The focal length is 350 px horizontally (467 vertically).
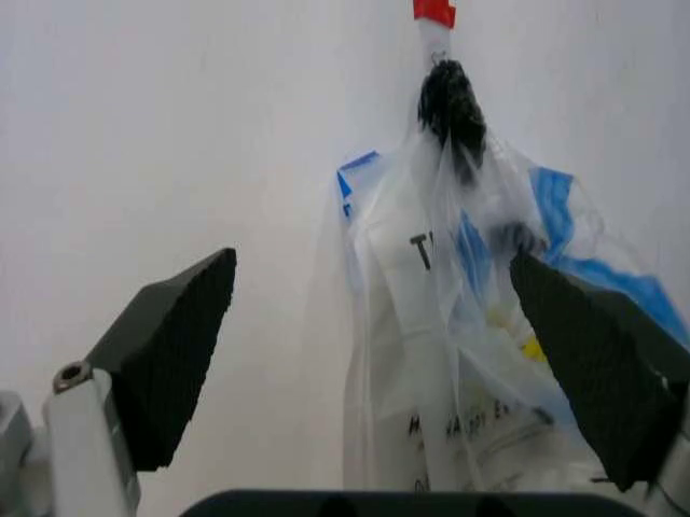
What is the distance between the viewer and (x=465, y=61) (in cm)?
45.6

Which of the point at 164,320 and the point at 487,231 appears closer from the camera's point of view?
the point at 164,320

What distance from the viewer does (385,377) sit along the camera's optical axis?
14.52 inches

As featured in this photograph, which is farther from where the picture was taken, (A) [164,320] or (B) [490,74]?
(B) [490,74]

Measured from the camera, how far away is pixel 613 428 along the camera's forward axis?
0.081m

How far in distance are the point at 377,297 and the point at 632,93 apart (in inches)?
19.15

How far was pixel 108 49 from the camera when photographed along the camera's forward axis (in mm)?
359

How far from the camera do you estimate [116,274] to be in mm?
374

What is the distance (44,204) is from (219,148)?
178 mm

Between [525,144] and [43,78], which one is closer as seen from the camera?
[43,78]

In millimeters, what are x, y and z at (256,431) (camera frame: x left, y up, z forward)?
(103, -155, 420)

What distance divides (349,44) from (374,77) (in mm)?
41

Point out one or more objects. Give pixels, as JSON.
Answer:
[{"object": "bag", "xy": [431, 354]}]

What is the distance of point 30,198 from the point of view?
1.152ft

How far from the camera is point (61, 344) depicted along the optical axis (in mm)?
365

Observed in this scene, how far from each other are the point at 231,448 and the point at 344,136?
0.312 meters

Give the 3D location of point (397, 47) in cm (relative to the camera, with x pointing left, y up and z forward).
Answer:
(-7.0, 19.8, 43.3)

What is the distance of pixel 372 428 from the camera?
0.364 meters
